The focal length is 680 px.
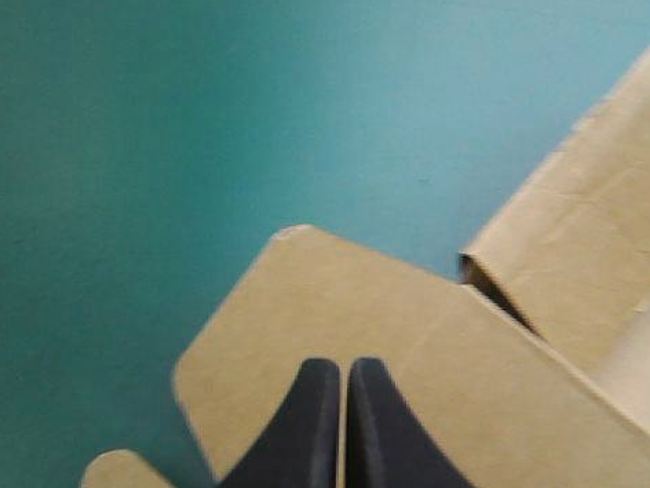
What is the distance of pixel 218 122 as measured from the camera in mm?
502

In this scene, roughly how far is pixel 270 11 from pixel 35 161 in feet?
0.70

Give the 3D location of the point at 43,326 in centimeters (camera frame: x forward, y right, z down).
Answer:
(45.2, -18.4, 5.3)

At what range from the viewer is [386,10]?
1.731 ft

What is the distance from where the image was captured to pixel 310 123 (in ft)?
1.62

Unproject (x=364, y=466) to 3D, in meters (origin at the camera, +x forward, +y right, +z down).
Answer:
(0.086, 0.005, 0.028)

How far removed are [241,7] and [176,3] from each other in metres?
0.05

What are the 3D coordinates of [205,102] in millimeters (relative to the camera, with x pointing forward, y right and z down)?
(510, -89, -106)

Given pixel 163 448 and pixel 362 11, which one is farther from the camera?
pixel 362 11

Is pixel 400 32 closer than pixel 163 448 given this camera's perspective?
No

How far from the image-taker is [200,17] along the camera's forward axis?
543mm

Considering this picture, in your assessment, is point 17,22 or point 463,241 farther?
point 17,22

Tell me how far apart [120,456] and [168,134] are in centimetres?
22.7

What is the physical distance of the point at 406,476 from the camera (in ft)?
0.27

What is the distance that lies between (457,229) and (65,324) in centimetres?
26.5

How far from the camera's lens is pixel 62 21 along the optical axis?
21.87 inches

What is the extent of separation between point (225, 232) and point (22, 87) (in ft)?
0.69

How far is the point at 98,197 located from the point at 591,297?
0.33m

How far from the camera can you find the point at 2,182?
50.0 cm

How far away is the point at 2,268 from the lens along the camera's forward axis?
472mm

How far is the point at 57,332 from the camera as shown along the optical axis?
0.45 m
